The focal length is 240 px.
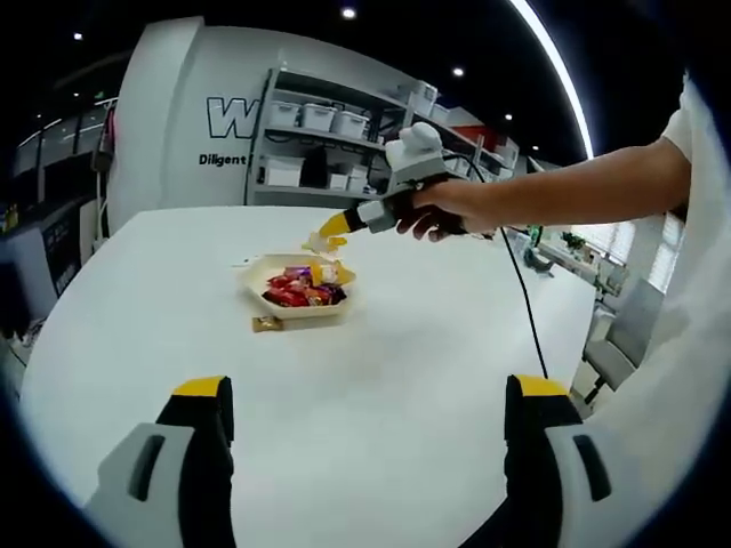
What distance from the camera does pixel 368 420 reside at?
0.230m

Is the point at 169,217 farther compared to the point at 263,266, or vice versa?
the point at 169,217

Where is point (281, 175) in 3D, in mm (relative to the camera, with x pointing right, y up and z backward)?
(-828, 919, -2012)

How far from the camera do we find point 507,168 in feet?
13.125

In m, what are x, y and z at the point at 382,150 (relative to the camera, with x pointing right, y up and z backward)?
(0.129, 1.378, -2.442)

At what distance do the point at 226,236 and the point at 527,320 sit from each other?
33.66 inches

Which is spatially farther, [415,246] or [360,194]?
[360,194]

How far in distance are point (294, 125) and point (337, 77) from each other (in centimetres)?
105.7

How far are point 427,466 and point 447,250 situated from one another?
2.770 feet

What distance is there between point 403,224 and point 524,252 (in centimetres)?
109.8

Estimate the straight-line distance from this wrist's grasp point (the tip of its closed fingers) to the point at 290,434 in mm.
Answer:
151

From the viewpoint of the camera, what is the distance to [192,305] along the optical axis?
31.9 centimetres

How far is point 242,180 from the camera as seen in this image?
7.281 feet

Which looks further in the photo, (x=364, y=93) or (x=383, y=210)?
(x=364, y=93)

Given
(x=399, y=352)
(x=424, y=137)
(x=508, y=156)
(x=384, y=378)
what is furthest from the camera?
(x=508, y=156)

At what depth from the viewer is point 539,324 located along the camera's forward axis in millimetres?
510

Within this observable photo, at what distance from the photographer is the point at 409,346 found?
0.364 m

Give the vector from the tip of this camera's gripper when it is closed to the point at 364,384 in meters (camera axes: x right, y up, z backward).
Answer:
(-0.004, -0.087, -0.155)

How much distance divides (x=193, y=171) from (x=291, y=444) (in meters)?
2.717

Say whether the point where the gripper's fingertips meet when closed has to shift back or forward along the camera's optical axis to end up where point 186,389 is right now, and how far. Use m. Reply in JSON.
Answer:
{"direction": "back", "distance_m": 0.052}

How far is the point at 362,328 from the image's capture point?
384mm

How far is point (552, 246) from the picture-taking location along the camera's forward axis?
2718 mm

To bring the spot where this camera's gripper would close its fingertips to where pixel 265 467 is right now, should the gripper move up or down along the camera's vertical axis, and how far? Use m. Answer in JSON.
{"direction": "down", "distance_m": 0.126}

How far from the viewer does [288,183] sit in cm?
207.9

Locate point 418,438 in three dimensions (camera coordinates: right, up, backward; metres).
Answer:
(0.053, -0.181, -0.216)

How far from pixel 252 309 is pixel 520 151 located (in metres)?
6.159

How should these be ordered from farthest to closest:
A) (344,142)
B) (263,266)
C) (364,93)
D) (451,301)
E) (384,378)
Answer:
(344,142) > (364,93) > (451,301) > (263,266) > (384,378)
